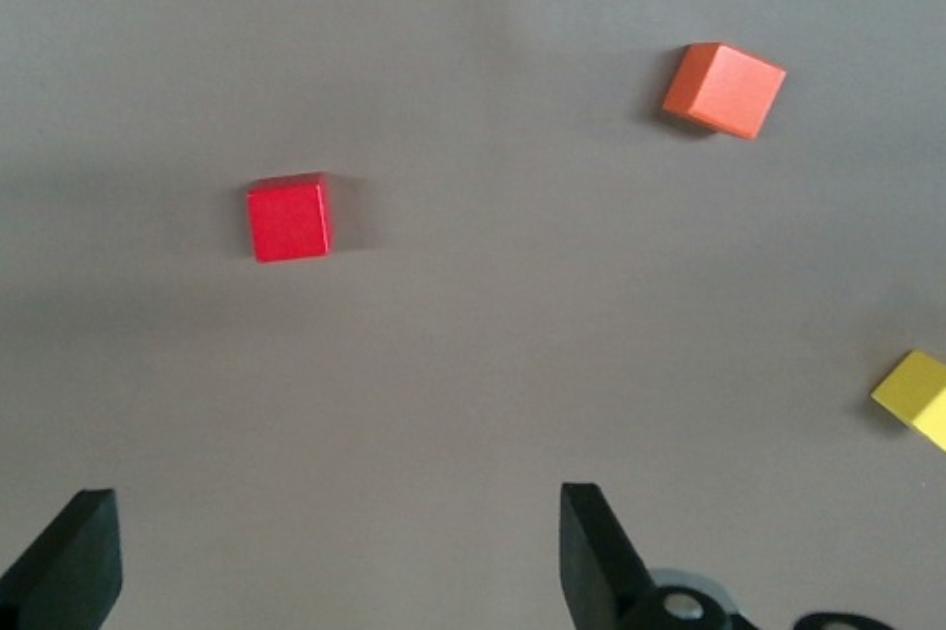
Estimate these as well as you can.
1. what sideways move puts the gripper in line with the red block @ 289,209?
5.7 centimetres left
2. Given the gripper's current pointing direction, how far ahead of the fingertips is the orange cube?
About 32.7 centimetres
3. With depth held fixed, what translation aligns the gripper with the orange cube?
22.5 centimetres right / 11.7 centimetres up
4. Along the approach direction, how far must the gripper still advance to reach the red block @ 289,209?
About 33.0 centimetres
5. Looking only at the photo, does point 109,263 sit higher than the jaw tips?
Yes
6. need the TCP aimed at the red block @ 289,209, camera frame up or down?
Up
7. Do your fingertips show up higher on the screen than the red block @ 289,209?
No
